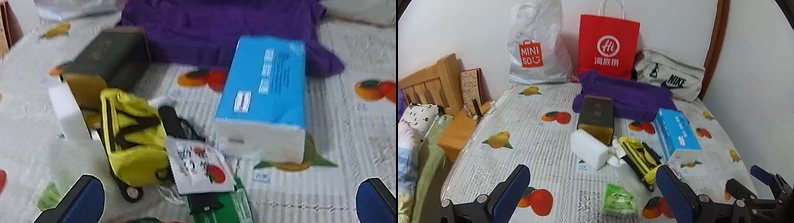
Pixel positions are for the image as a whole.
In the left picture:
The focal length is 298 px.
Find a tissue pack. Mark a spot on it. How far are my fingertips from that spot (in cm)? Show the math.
Where the fingertips would meet: pixel (233, 175), depth ≈ 12.9 cm
Tissue pack: pixel (263, 88), depth ≈ 30.3 cm
Ahead = object depth − fingertip depth = 30.3 − 12.9 = 17.4 cm
Right of the fingertips ≈ 3.2 cm
Down from the fingertips ≈ -4.1 cm
Total distance = √(ahead² + right² + down²) = √(17.4² + 3.2² + (-4.1)²) = 18.2 cm
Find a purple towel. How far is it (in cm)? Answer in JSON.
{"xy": [224, 25], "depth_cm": 53.2}
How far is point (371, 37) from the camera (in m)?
0.498
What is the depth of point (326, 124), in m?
0.340
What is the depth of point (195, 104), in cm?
37.8
